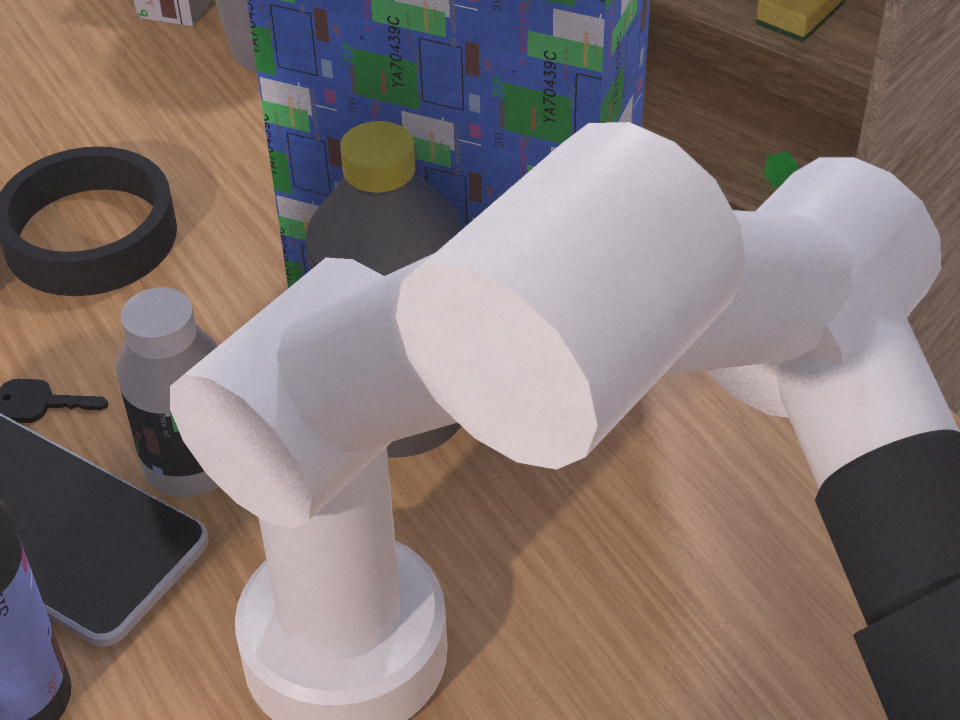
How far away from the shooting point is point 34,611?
0.620 metres

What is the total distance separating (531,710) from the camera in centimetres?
66.1

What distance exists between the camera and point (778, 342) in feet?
1.661

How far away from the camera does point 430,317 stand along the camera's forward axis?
420 millimetres

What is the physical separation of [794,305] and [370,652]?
0.238m

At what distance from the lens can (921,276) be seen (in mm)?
567

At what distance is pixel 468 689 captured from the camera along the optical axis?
669 millimetres

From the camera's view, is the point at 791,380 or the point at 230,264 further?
the point at 230,264

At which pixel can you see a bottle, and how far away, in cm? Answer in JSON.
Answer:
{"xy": [148, 381], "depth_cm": 69.0}

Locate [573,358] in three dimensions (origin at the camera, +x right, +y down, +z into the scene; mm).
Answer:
(22, 0, 391)

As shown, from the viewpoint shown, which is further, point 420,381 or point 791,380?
point 791,380

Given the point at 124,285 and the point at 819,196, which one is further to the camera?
the point at 124,285

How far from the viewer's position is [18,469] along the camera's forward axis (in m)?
0.743

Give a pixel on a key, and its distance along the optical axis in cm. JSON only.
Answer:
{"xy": [38, 399], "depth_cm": 77.9}

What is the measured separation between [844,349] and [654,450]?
229mm

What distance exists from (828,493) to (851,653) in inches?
6.64

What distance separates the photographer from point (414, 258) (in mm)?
675

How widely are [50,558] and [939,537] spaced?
1.270ft

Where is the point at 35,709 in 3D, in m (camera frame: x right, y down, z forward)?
(-0.176, 0.138, 0.645)
